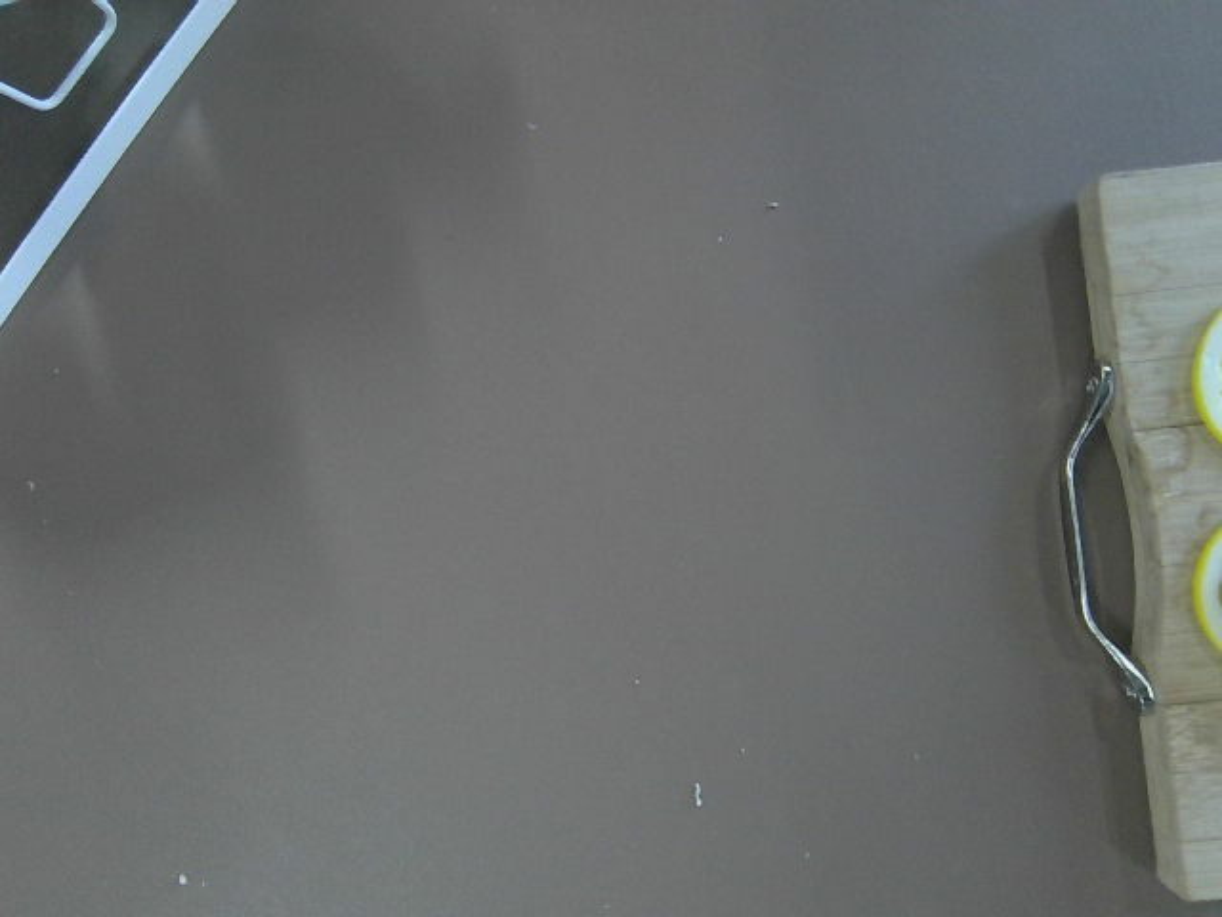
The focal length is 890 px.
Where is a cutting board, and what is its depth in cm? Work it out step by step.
Position in the image: (1154, 325)
Opposite edges: (1150, 170), (1150, 816)
Apparent span = 816 - 170 = 646 px
Physical span: about 21.8 cm
Distance from the camera = focal length * physical span / apparent span = 890 * 21.8 / 646 = 30.0 cm
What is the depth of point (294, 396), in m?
0.33
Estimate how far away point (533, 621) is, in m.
0.32
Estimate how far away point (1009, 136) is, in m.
0.31
